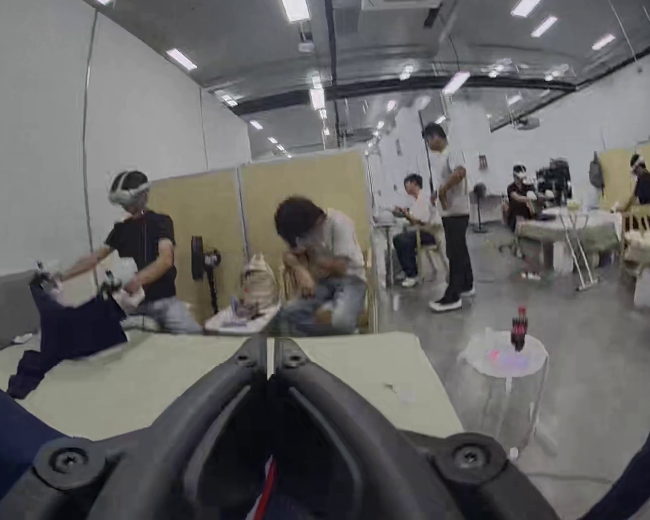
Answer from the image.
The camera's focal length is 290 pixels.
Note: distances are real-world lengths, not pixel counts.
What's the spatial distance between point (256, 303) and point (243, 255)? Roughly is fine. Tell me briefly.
Between point (256, 303) and point (243, 255), the distance is 0.4m.
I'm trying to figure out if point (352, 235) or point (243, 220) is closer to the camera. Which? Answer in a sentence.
Checking point (352, 235) against point (243, 220), the one with less depth is point (352, 235).
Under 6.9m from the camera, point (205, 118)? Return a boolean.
True
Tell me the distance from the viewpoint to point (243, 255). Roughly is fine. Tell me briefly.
The scene depth at point (243, 255) is 2.2m.
